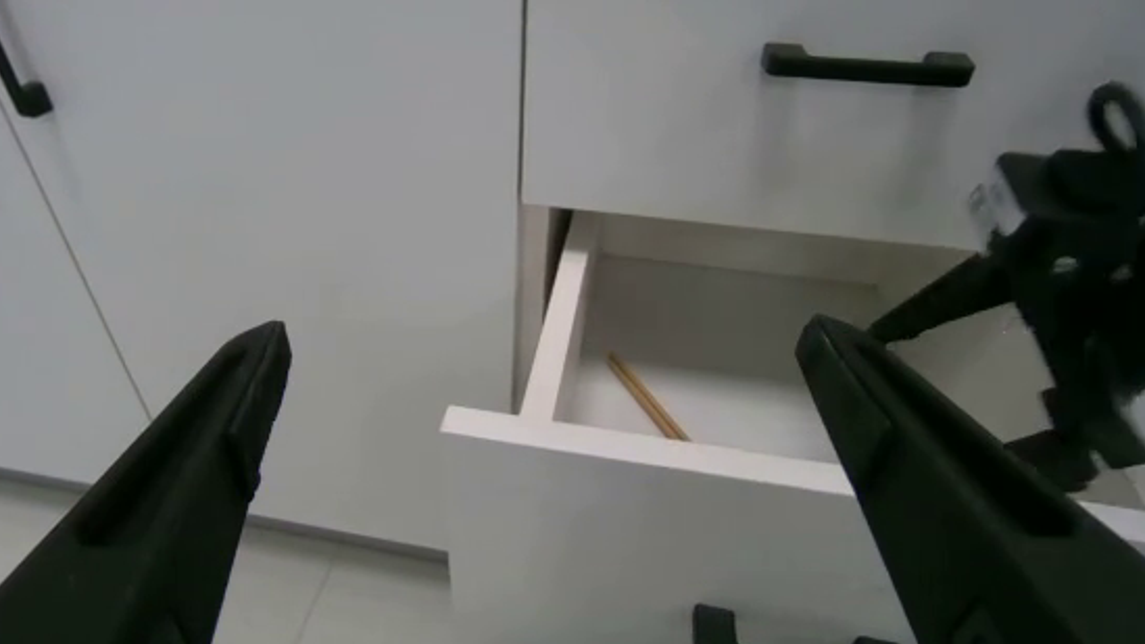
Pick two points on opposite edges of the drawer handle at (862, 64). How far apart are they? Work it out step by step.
Actual size ≈ 10.4 cm
Edge pixels: (761, 59), (972, 71)
Apparent size = √((972 - 761)² + (71 - 59)²) = 211 px
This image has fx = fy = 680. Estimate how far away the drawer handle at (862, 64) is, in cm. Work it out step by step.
Distance = focal length · actual size / apparent size = 680 · 10.4 / 211 = 33.5 cm
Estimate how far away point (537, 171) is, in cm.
44.3
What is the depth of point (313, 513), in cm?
72.4
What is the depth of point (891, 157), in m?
0.396
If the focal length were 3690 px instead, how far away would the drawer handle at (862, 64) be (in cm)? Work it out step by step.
Distance = focal length · actual size / apparent size = 3690 · 10.4 / 211 = 181.9 cm
